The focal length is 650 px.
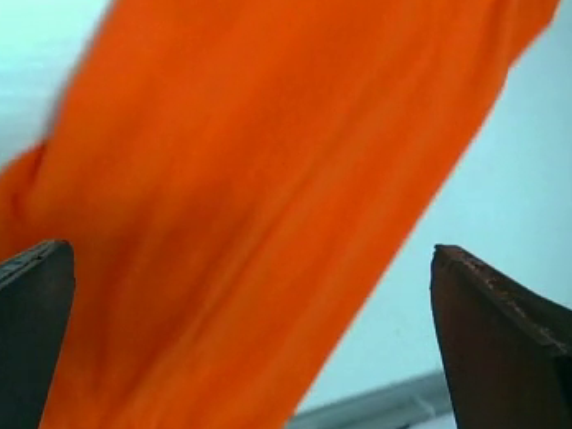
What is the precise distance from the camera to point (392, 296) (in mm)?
385

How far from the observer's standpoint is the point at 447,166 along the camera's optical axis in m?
0.364

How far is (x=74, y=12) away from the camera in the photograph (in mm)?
255

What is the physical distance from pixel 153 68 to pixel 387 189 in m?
0.144

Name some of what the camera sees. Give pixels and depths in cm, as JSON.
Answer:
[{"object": "orange-red t-shirt", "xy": [301, 114], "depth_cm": 30.7}]

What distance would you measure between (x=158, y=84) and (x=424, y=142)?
0.151m

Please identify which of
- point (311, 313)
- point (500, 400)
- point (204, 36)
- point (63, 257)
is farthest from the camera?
point (311, 313)

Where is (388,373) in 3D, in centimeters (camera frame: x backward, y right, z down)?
(-40.3, 6.3, 9.8)

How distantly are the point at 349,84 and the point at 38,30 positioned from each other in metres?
0.144

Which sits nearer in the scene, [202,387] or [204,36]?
[204,36]

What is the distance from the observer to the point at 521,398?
0.096 m

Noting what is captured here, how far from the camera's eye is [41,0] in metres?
0.248

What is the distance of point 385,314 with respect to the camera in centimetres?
38.7

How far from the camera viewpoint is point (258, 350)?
33.7 cm

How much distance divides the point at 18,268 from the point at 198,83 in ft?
0.553

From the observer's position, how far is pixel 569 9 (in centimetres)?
38.3

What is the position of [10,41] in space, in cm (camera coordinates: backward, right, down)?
(-24.7, -10.8, -6.8)

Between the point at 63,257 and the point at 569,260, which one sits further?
the point at 569,260
